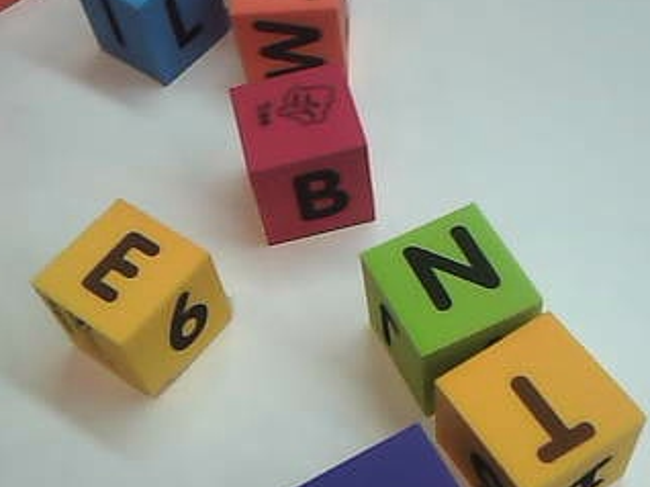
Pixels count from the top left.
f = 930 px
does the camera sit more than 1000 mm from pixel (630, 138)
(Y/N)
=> N.
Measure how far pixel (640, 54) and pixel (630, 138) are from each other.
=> About 55 mm.
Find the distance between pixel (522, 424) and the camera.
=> 303 mm or so.
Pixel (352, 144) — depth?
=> 382 mm from the camera.
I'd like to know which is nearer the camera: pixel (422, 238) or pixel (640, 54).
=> The nearer one is pixel (422, 238).
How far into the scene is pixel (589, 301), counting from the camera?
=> Maybe 385 mm.
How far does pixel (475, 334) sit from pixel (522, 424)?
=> Looks like 38 mm.
